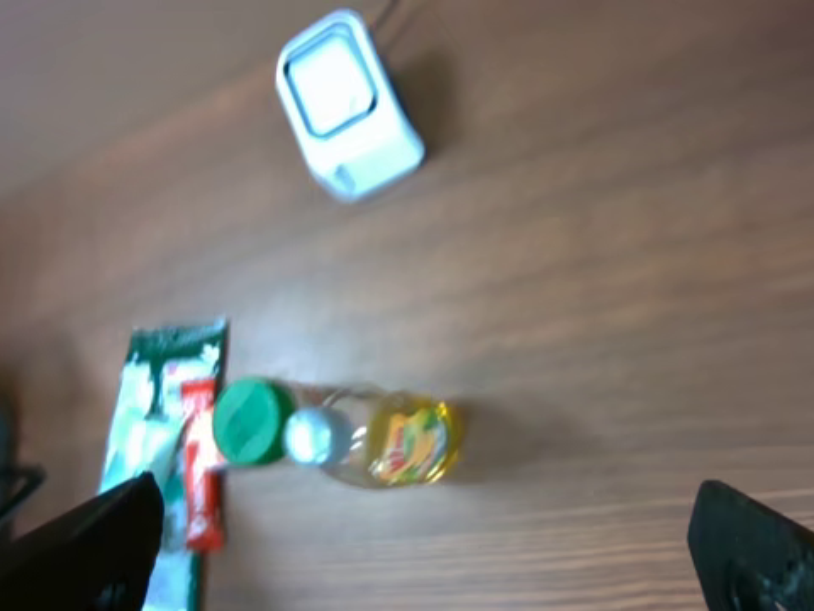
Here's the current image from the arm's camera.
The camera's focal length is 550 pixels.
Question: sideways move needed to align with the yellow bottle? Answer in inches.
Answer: left 1.1 inches

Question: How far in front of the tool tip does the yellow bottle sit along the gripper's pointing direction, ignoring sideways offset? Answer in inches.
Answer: about 7.3 inches

